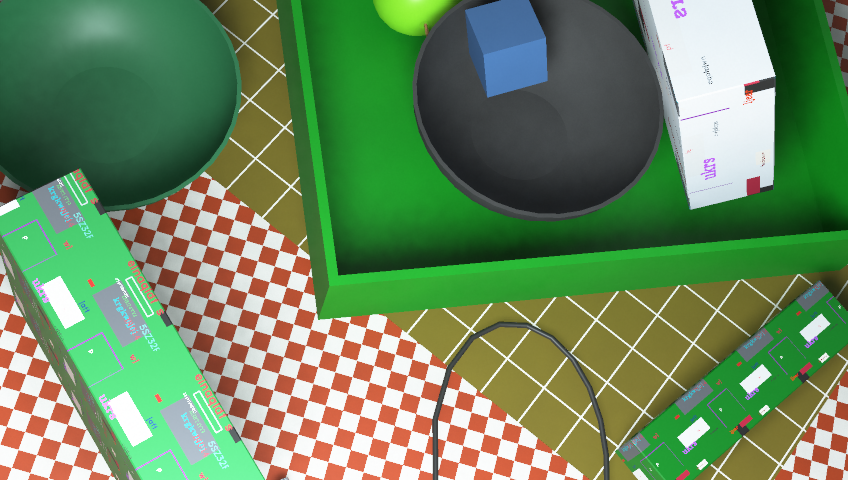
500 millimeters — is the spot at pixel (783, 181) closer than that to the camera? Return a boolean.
False
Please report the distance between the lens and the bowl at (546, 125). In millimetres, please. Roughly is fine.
1087
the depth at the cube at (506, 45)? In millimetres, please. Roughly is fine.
1015
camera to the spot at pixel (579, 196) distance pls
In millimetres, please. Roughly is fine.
1051
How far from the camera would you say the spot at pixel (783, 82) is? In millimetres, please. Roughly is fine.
1141
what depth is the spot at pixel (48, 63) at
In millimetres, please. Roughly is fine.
1035
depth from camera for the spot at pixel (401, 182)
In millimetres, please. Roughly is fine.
1055
